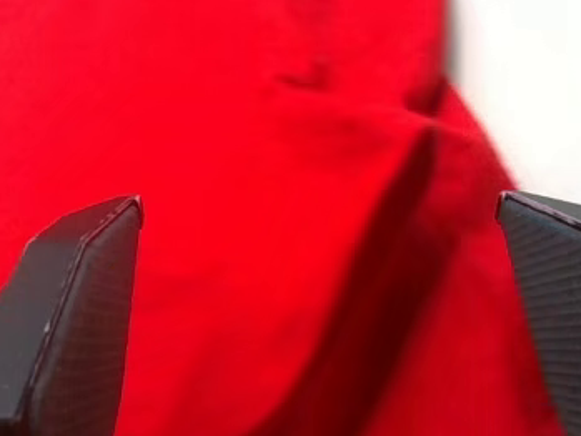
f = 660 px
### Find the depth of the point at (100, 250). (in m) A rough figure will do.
~0.08 m

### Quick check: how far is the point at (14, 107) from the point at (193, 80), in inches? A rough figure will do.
~2 in

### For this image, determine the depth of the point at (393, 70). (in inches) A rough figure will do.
~6 in

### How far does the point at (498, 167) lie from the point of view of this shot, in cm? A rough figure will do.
~13 cm

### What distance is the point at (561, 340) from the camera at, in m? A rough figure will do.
~0.09 m

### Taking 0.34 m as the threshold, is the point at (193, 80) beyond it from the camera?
no

